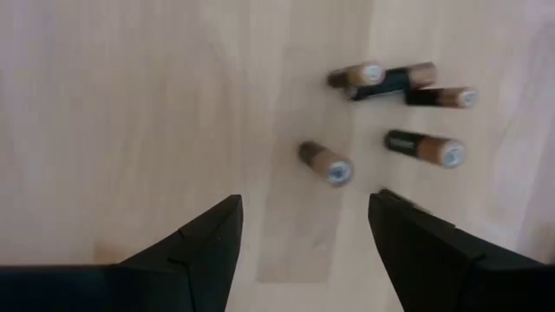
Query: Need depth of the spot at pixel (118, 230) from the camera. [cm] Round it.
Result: 15 cm
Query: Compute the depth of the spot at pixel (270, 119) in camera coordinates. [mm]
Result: 149 mm
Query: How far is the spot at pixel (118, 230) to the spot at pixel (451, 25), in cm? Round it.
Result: 22 cm
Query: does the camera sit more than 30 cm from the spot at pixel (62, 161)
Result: no
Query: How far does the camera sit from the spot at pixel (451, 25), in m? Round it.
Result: 0.16 m
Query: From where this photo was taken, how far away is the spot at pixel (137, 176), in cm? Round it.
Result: 14 cm
